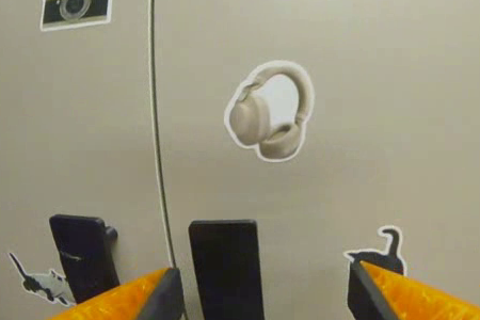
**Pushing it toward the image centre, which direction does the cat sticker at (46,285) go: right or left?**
right

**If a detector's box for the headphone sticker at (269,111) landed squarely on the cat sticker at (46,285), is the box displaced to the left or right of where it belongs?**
left

